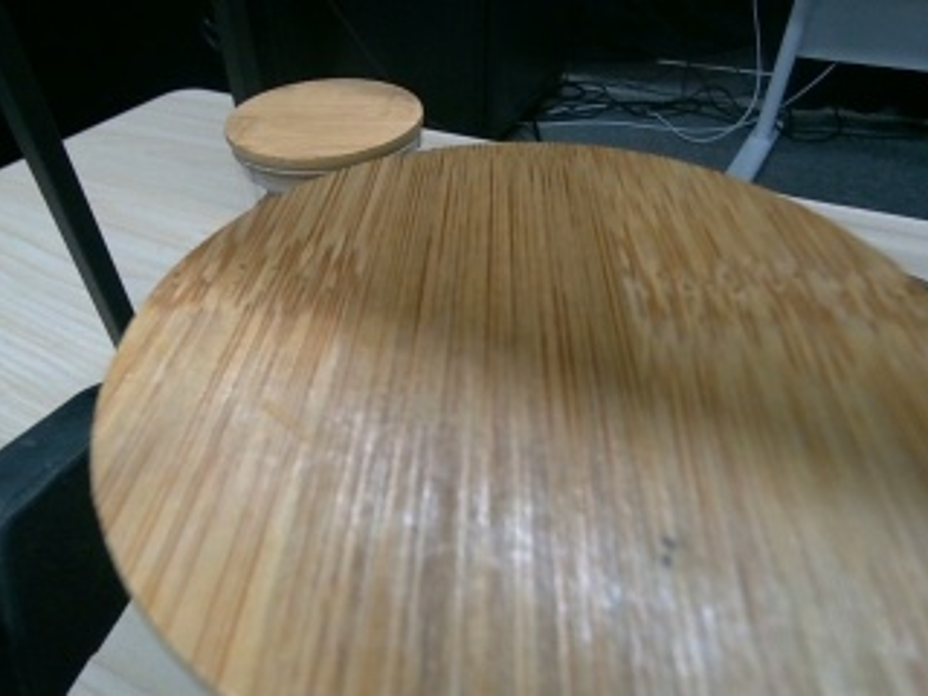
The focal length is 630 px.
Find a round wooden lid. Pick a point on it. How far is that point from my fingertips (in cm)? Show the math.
Where the fingertips would meet: pixel (472, 384), depth ≈ 11.2 cm
Round wooden lid: pixel (323, 123), depth ≈ 20.8 cm
Ahead = object depth - fingertip depth = 20.8 - 11.2 = 9.6 cm
Right of the fingertips ≈ -4.2 cm
Down from the fingertips ≈ -8.1 cm
Distance = sqrt(ahead^2 + right^2 + down^2) = sqrt(9.6^2 + (-4.2)^2 + (-8.1)^2) = 13.2 cm
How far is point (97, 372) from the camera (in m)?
0.28
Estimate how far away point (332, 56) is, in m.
1.63
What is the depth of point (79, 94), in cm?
125.7
